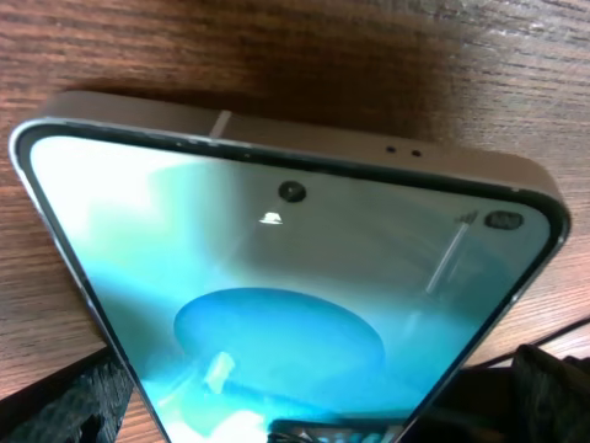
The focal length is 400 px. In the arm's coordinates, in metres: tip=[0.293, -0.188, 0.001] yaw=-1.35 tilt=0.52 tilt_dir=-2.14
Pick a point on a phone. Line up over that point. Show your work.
Phone: pixel (304, 259)
Going straight down, the gripper lands at: (318, 363)
Gap right in the picture ≈ -0.004 m
Gap up in the picture ≈ 0.043 m
Picture right, in the arm's axes = (cos(yaw), sin(yaw)) = (cos(-1.35), sin(-1.35)) = (0.219, -0.976)
Picture up, in the arm's axes = (-sin(yaw), cos(yaw)) = (0.976, 0.219)
Move = gap right × picture right + gap up × picture up = -0.004 × (0.219, -0.976) + 0.043 × (0.976, 0.219) = (0.041, 0.013) m
New position = tip + move = (0.293, -0.188) + (0.041, 0.013) = (0.334, -0.175) m
Distance to move = √(0.041² + 0.013²) = 0.043 m
Lined up before the move (within 0.02 m)? 0.043 ≥ 0.02, so no
